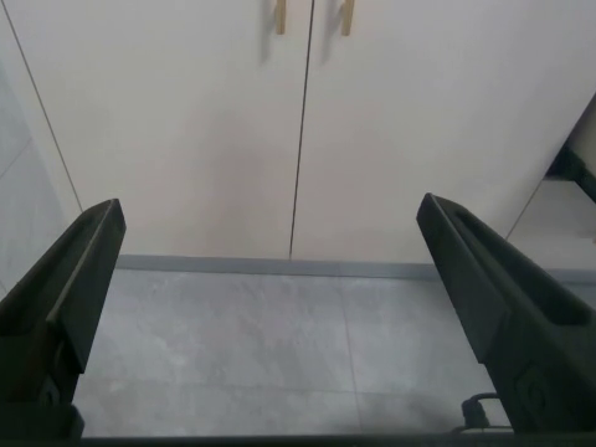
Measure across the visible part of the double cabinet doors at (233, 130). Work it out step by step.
True span ≈ 80.3 cm
Endpoints: (52, 130), (568, 130)
Span in the image = 568 - 52 = 516 px
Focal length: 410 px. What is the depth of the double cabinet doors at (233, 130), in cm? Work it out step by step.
Distance from the camera = focal length * true span / span in the image = 410 * 80.3 / 516 = 63.8 cm
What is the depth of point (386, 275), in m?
0.957
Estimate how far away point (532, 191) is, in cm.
68.9
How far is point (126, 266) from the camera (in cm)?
98.8
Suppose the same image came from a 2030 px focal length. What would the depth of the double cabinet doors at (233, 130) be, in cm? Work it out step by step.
Distance from the camera = focal length * true span / span in the image = 2030 * 80.3 / 516 = 315.9 cm
